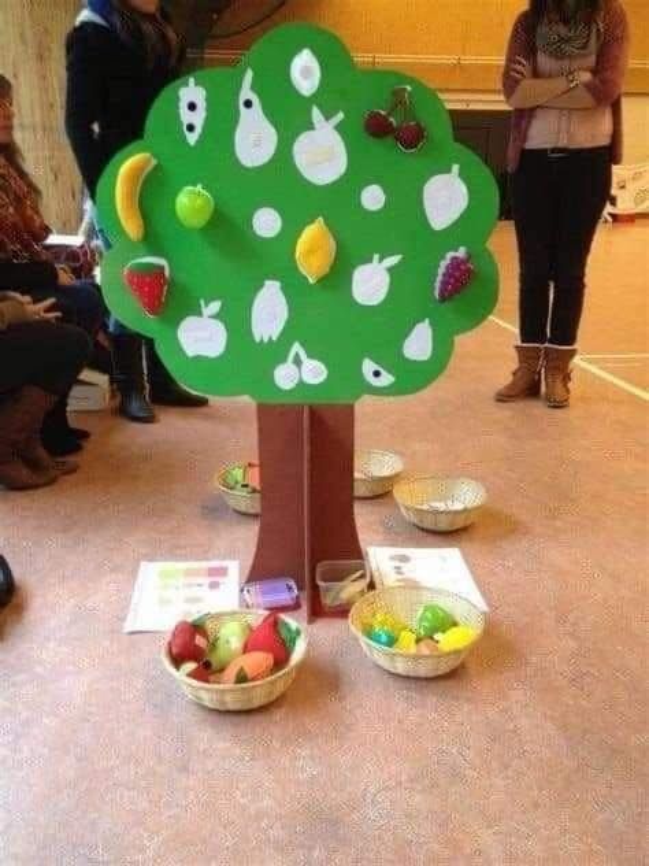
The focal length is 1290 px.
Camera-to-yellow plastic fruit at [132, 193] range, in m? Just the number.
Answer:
2.69
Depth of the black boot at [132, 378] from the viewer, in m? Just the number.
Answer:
4.37
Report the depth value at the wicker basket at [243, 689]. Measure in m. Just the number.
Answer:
2.54
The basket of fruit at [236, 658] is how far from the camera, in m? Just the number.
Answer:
2.66
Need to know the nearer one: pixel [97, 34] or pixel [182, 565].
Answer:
pixel [182, 565]
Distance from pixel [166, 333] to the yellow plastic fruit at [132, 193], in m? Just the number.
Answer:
0.31
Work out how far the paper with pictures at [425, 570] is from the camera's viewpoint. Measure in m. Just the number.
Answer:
3.15
